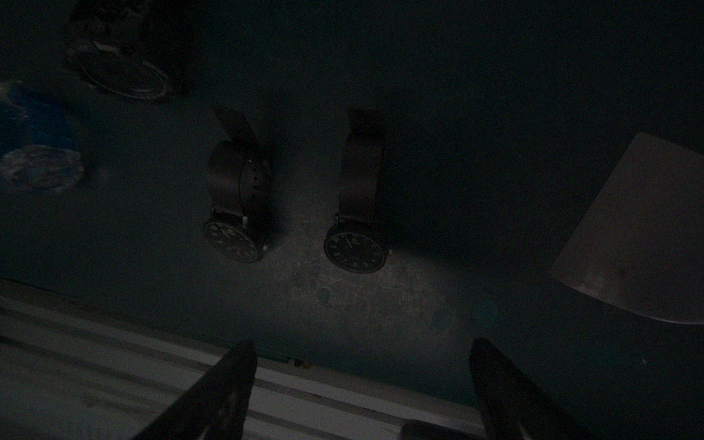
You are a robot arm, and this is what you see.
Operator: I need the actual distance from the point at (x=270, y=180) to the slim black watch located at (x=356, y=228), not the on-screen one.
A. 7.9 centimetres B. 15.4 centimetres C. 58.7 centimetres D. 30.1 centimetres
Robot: A
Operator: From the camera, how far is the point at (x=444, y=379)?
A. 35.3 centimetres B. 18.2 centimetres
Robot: B
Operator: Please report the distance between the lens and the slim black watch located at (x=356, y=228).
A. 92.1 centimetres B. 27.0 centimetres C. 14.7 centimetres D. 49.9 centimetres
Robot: C
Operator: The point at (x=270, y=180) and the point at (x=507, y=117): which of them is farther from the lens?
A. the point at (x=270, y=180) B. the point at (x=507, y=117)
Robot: A
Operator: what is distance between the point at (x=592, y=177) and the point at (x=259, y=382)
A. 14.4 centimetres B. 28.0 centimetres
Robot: B
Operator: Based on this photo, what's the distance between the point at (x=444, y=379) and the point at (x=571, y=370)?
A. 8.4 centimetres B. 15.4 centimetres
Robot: A
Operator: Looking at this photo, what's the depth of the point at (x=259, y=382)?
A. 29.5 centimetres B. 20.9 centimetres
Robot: B
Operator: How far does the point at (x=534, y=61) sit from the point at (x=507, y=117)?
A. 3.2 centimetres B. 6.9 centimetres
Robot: A
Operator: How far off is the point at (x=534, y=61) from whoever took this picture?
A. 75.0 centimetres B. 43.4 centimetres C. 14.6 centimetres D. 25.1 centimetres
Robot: C
